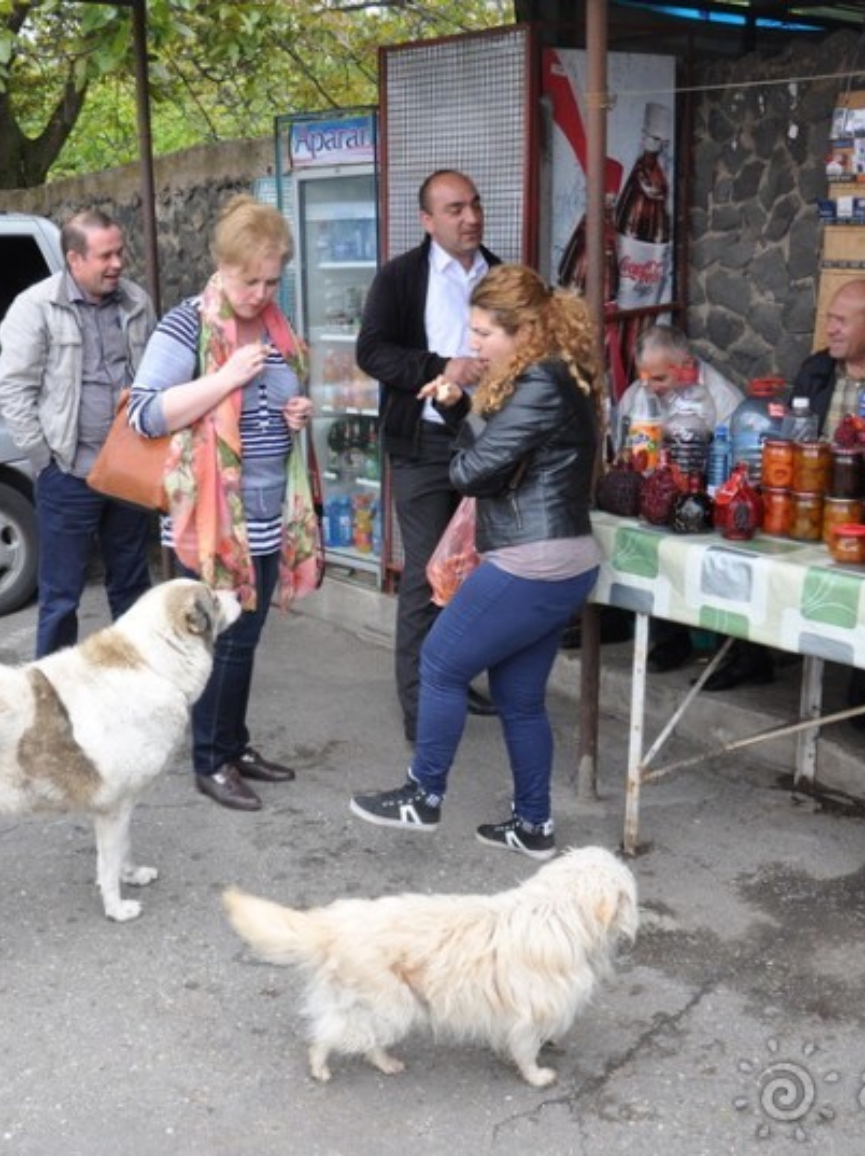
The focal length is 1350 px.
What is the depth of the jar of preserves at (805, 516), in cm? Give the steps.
Edge pixels: (809, 492), (806, 541)
Actual size ~ 14.7 cm
Apparent size = sqrt((809 - 806)**2 + (541 - 492)**2) = 49 px
Depth = focal length * actual size / apparent size = 1350 * 14.7 / 49 = 405.0 cm
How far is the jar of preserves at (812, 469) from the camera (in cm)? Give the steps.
Edge pixels: (811, 441), (811, 494)
Actual size ~ 15.4 cm
Apparent size = 494 - 441 = 53 px
Depth = focal length * actual size / apparent size = 1350 * 15.4 / 53 = 392.3 cm
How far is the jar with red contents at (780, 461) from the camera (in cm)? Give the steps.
Edge pixels: (779, 438), (777, 489)
Actual size ~ 15.2 cm
Apparent size = sqrt((779 - 777)**2 + (489 - 438)**2) = 51 px
Depth = focal length * actual size / apparent size = 1350 * 15.2 / 51 = 402.4 cm
